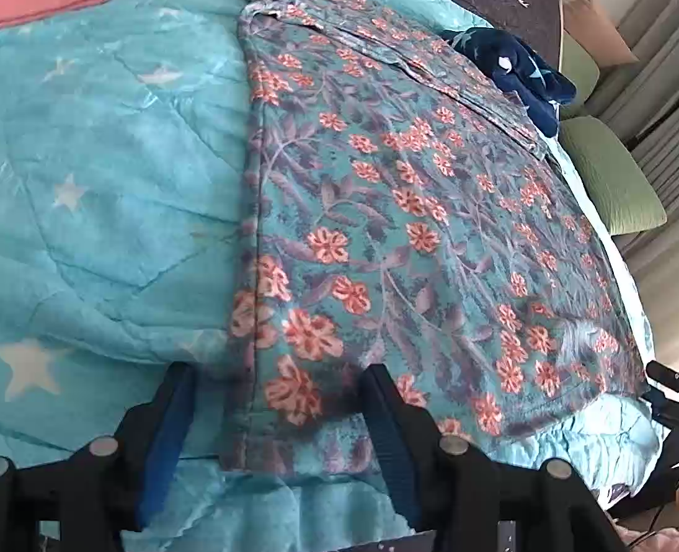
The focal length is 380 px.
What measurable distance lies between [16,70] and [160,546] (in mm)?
342

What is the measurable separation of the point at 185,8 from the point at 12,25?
242mm

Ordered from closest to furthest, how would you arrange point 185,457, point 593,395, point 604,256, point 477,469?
point 477,469 → point 185,457 → point 593,395 → point 604,256

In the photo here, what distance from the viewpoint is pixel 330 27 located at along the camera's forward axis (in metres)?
0.287

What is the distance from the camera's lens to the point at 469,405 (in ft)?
0.456

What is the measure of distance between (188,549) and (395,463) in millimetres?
64

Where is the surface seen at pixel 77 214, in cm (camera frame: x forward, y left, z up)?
(12.6, 10.5, 2.6)

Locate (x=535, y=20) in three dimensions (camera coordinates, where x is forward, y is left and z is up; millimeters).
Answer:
(1012, -750, 895)

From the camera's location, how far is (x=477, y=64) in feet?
1.869

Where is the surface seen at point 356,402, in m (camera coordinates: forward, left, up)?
(0.123, -0.007, -0.042)

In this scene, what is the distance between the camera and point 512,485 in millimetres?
69

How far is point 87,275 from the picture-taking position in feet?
0.375

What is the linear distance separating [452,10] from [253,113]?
3.260 feet

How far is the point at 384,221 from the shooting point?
0.582 ft

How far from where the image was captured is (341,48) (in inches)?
10.81

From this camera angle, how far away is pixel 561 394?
172mm

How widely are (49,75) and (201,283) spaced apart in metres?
0.218

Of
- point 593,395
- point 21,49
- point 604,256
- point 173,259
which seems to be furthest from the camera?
point 604,256

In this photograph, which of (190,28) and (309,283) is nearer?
(309,283)

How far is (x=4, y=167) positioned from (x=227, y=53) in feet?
0.538

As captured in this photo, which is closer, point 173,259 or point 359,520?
point 359,520

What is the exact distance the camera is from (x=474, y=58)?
22.73 inches

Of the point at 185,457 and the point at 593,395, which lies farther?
the point at 593,395
